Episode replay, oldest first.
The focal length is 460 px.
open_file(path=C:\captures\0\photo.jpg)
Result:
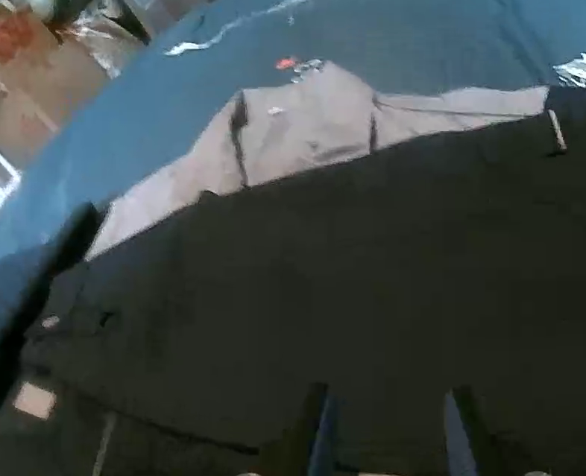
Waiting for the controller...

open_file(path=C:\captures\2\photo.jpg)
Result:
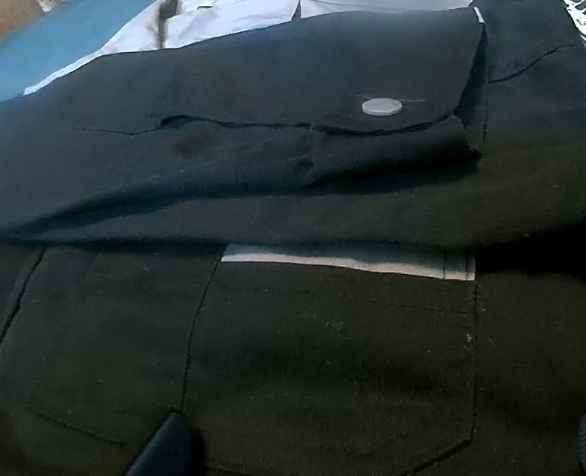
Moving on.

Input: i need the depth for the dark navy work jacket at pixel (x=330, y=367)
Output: About 12.0 cm
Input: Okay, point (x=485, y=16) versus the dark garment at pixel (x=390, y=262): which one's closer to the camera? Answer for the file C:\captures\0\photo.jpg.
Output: The dark garment at pixel (x=390, y=262)
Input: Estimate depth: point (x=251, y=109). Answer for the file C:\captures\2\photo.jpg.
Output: About 21.8 cm
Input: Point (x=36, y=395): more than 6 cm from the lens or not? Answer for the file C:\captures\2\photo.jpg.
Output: Yes
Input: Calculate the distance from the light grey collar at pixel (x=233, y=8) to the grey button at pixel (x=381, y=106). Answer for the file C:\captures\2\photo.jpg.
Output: About 23.2 cm
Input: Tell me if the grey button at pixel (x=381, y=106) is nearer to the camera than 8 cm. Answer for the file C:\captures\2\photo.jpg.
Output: No
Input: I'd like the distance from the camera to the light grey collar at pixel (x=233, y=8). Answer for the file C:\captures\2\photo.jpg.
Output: About 35.7 cm
